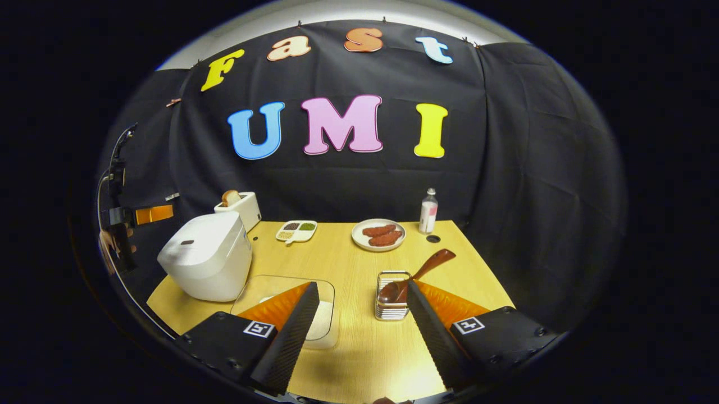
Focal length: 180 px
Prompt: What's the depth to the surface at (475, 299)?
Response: Somewhere near 316 millimeters.

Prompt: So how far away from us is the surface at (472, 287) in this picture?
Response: Around 357 millimeters.

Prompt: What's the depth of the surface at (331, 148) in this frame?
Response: That's 743 millimeters.

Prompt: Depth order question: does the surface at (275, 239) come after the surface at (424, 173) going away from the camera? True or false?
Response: false

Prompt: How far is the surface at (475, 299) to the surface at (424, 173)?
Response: approx 657 millimeters

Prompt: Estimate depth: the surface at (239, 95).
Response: Approximately 579 millimeters.

